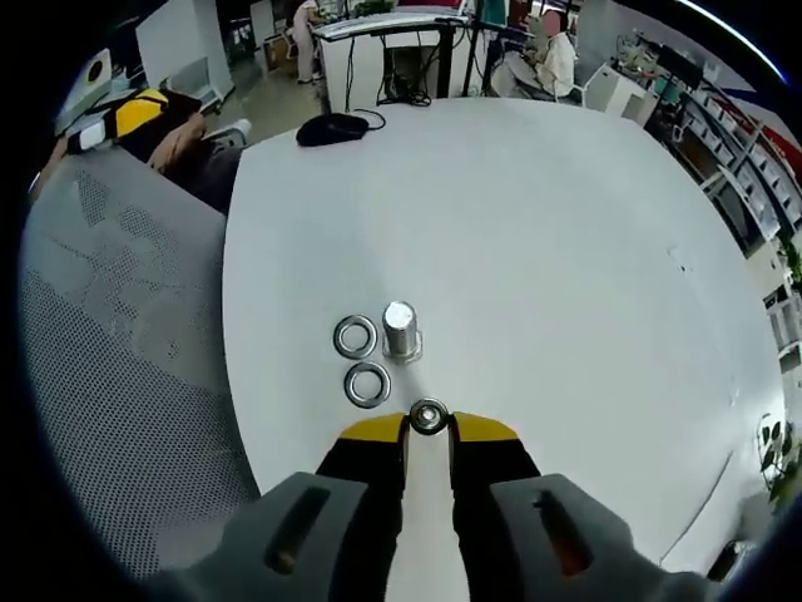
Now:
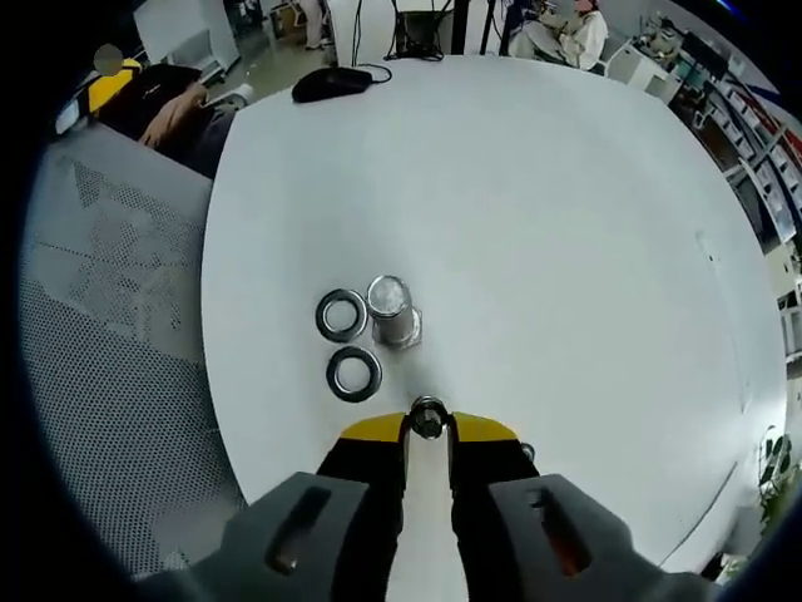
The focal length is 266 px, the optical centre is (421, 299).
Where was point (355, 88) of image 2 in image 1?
[353, 135]
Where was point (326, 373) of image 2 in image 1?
[343, 385]
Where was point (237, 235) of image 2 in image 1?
[255, 268]
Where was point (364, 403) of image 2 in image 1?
[375, 408]
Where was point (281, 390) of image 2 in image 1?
[302, 402]
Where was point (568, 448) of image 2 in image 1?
[555, 442]
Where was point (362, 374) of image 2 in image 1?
[374, 385]
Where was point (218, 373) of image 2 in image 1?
[241, 389]
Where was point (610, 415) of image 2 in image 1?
[592, 412]
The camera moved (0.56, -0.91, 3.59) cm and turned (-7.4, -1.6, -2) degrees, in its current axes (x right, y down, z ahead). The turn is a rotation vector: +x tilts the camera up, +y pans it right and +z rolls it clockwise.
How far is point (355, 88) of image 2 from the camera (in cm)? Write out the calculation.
Same point in image 1: (353, 135)
Lens distortion: too large to triangulate
Estimated depth ≈ 25.0 cm
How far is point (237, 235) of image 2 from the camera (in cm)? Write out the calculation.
Same point in image 1: (255, 268)
Lens distortion: too large to triangulate
Estimated depth ≈ 19.0 cm
